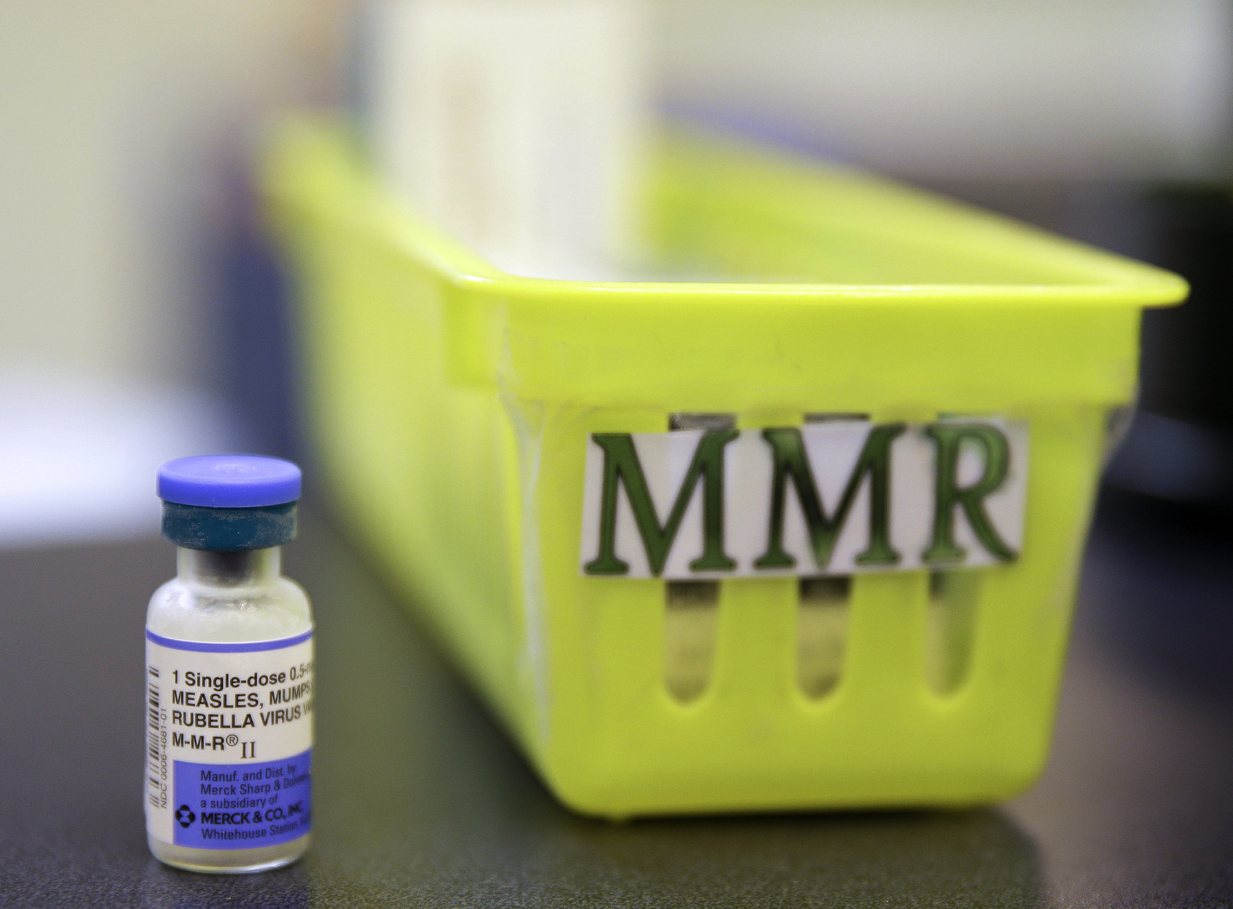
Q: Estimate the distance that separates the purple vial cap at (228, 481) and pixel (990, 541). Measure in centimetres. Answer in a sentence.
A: The straight-line distance between the purple vial cap at (228, 481) and pixel (990, 541) is 8.6 cm.
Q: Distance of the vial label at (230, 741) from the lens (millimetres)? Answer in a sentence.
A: In camera coordinates, the vial label at (230, 741) has a depth of 229 mm.
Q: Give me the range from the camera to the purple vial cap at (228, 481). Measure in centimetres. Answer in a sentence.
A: Measured from the camera, the purple vial cap at (228, 481) is 22.8 cm away.
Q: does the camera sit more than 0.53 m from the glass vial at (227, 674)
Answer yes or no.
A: No
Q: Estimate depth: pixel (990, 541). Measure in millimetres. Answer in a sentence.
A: The camera sees pixel (990, 541) at a depth of 246 mm.
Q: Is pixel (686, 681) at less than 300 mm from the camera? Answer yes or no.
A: Yes
